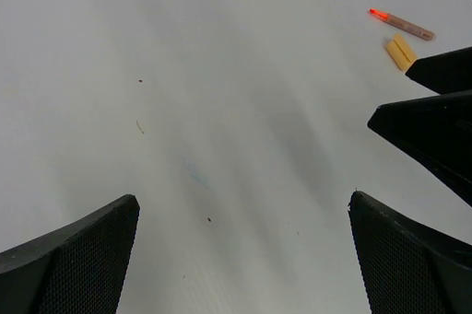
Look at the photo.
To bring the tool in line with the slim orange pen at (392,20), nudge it right.
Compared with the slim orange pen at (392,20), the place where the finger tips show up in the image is lower.
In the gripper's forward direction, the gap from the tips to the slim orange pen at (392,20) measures 358 millimetres.
